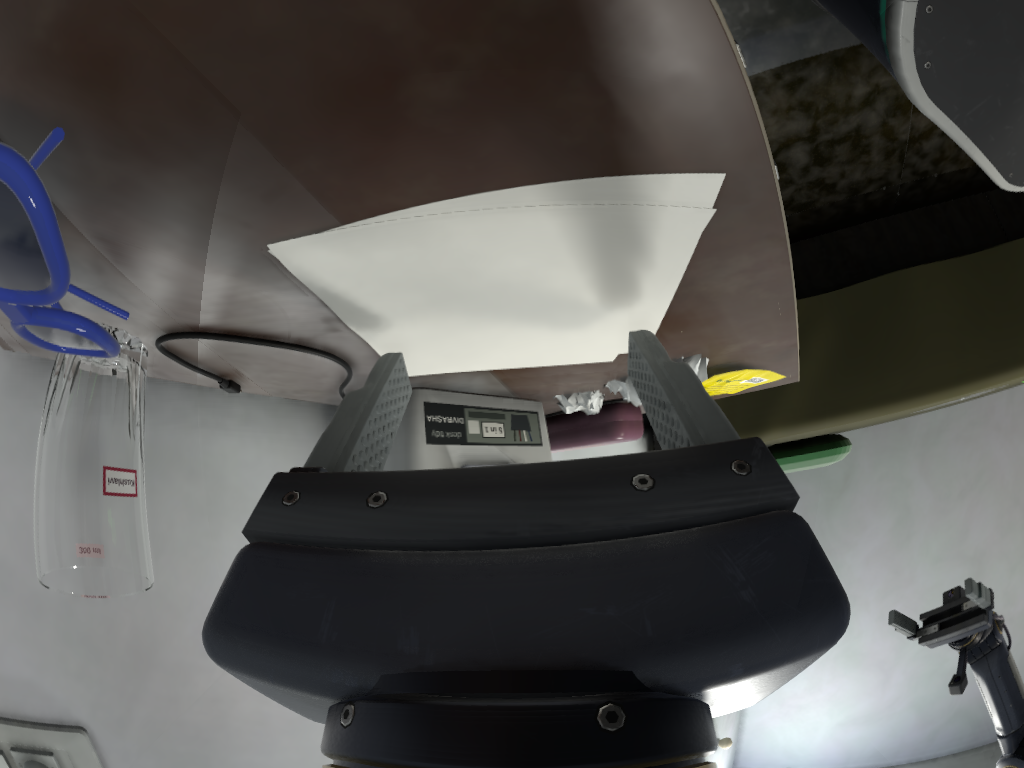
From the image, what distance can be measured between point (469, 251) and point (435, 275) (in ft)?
0.06

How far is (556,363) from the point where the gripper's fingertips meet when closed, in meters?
0.08

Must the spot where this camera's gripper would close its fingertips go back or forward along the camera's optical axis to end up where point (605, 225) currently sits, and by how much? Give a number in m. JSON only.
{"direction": "back", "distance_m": 0.058}

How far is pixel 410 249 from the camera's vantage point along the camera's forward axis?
111 mm

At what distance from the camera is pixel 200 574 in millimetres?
213

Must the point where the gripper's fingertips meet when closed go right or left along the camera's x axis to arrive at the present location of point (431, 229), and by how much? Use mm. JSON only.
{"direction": "left", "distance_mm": 24}

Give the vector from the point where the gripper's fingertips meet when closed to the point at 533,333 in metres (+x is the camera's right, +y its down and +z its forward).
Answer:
(0.008, -0.015, 0.023)

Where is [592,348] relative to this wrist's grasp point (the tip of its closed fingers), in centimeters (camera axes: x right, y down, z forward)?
(4.2, -1.0, 5.0)

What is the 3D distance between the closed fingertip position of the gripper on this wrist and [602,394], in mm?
195

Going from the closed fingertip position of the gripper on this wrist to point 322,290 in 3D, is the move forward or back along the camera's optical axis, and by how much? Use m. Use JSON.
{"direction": "back", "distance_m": 0.036}

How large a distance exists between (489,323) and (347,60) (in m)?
0.13

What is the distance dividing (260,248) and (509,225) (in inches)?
2.96

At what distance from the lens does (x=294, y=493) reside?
0.07 meters

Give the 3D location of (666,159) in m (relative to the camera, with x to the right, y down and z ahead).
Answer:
(0.036, -0.053, 0.079)

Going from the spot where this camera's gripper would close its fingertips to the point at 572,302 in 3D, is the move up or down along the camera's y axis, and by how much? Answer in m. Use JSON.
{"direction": "up", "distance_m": 0.023}

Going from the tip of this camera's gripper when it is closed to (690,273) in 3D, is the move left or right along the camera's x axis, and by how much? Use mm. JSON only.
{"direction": "right", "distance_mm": 65}

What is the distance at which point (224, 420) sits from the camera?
0.26 m

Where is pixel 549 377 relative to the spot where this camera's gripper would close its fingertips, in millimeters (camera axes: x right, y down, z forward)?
(24, 5, 110)

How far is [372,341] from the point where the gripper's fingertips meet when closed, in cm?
7.1

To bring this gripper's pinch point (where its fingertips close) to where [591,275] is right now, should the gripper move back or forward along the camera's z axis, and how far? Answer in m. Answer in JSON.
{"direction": "back", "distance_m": 0.029}
